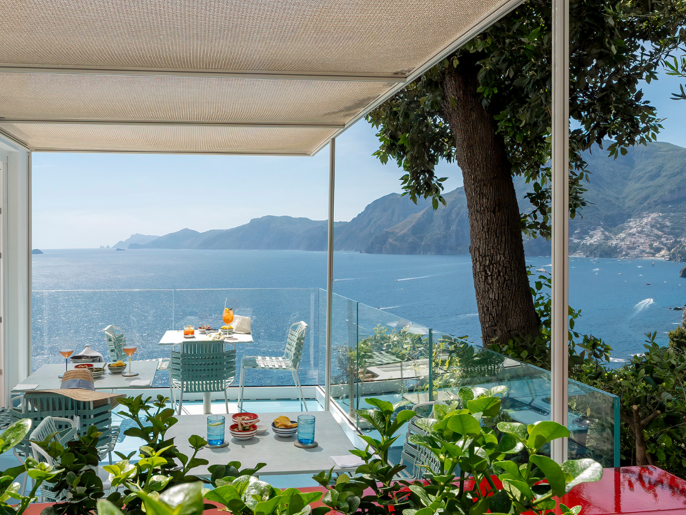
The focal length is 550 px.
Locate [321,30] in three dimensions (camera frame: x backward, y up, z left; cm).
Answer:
(-175, 73, 7)

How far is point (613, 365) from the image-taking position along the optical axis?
1522 centimetres

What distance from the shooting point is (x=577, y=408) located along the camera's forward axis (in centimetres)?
175

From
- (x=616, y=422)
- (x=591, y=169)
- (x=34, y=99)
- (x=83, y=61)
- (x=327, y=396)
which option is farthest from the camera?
(x=591, y=169)

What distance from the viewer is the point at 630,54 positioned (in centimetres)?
338

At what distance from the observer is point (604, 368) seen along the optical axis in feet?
10.2

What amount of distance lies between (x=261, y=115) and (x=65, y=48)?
122 cm

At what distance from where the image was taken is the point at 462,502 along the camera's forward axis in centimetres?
50

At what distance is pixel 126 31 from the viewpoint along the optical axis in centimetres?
172

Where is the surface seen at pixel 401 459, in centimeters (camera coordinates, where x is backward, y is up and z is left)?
(-300, -111, -32)

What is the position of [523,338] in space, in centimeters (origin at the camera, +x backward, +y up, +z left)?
(-351, -52, -116)

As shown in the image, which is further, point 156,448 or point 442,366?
point 442,366

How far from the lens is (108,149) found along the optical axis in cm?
422

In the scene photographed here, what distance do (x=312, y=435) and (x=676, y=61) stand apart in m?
2.68

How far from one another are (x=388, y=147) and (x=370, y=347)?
6.80 ft

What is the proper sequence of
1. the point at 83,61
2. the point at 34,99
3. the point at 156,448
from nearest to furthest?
the point at 156,448, the point at 83,61, the point at 34,99

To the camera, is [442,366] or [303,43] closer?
[303,43]

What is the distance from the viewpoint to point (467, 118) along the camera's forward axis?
3.87 m

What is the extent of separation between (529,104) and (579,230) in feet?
60.4

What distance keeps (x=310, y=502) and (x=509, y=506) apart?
176 millimetres

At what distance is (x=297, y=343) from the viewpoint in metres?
5.42

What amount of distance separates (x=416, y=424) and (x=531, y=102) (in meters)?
3.09

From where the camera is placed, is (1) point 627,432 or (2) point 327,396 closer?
(1) point 627,432
